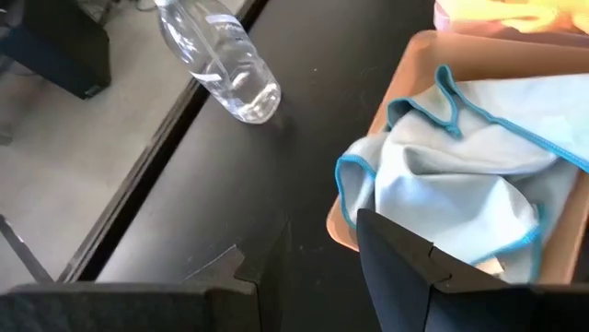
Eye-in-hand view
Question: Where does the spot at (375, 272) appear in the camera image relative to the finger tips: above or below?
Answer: below

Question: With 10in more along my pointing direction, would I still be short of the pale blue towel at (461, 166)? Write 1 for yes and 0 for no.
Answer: 0

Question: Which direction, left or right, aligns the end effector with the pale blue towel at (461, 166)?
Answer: right

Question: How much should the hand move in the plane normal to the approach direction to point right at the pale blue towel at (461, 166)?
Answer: right 4.9in, then down 1.0in

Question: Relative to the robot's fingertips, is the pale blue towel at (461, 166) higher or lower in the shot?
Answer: higher

